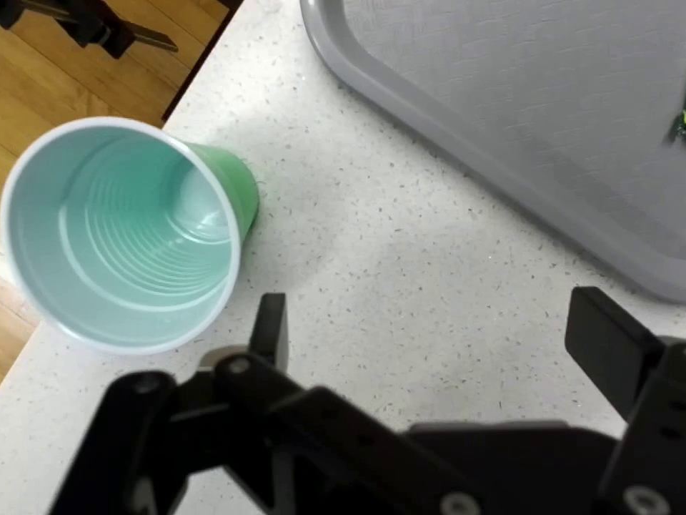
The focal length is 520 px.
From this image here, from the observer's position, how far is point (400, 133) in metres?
0.293

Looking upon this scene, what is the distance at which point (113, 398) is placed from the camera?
101 millimetres

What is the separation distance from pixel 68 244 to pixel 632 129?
28.8 centimetres

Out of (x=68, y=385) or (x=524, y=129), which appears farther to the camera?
(x=68, y=385)

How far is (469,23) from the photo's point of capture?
0.273 meters

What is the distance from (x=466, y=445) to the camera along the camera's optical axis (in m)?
0.091

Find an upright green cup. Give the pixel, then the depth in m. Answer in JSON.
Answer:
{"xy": [118, 235], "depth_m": 0.258}

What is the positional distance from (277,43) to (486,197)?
14.5cm

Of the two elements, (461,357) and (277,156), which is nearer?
(277,156)

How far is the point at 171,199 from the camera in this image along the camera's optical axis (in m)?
0.308

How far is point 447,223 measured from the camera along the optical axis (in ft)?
1.000

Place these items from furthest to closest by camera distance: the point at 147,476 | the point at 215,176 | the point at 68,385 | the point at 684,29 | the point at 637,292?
the point at 68,385, the point at 637,292, the point at 684,29, the point at 215,176, the point at 147,476

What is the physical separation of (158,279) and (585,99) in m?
0.242

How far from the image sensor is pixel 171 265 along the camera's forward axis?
0.905 feet

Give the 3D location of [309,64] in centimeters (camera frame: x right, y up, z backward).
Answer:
(-1.8, 10.6, -28.5)

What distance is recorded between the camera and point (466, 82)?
11.06 inches

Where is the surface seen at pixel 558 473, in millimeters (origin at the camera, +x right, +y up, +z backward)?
(34, -35, -85)

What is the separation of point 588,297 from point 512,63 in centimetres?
17.1
